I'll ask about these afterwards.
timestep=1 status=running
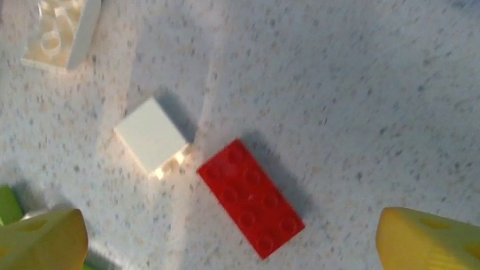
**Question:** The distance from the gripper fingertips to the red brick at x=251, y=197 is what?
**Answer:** about 0.108 metres

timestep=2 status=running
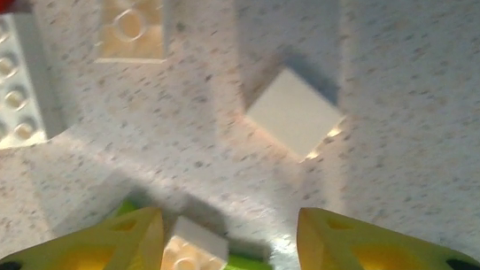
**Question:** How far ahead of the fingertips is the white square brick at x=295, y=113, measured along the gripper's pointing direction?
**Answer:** about 0.078 metres

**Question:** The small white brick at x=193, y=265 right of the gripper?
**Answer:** no

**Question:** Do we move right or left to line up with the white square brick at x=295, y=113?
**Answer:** right

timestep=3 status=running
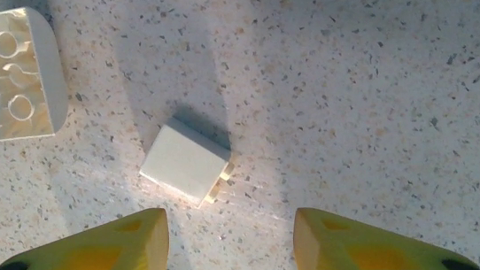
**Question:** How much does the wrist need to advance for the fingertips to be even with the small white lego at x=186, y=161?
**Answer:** about 0.076 metres

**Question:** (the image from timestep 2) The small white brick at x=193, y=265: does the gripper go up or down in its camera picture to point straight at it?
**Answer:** down

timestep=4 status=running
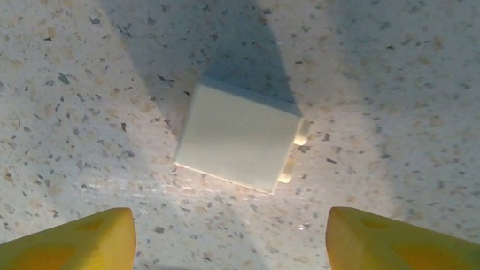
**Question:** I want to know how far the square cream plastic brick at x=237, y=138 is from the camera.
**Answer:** about 0.120 metres

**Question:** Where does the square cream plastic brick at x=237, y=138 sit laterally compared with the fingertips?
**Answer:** 0.003 metres to the right

